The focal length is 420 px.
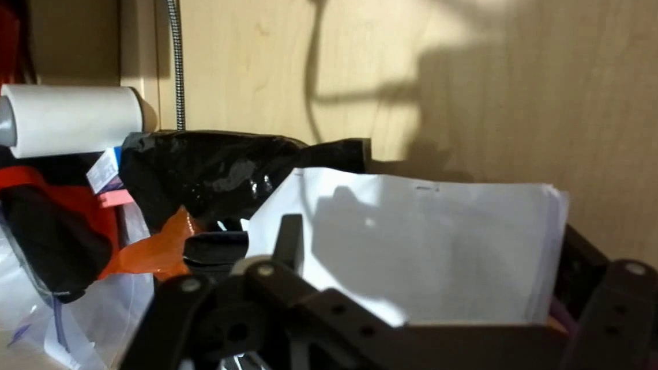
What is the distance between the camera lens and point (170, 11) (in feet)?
1.293

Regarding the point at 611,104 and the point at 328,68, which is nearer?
the point at 611,104

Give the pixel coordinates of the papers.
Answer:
(430,239)

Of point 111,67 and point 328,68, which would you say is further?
point 111,67

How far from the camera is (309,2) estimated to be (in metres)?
0.279

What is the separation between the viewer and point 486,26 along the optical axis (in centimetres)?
20.0

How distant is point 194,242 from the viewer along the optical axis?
1.065 feet

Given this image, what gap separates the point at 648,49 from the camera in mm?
158

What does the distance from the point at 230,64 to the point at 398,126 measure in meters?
0.176

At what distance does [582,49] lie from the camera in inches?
6.82

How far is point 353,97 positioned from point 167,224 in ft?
0.737

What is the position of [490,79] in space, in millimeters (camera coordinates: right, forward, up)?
(78, 203, 51)

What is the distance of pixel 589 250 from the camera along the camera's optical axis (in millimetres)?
127

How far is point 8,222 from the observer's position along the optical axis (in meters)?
0.413

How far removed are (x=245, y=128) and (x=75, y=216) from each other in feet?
0.793

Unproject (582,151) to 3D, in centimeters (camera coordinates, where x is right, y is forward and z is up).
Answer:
(10.9, 17.9, 1.5)

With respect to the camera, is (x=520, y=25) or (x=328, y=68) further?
(x=328, y=68)

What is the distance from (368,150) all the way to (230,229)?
0.444ft
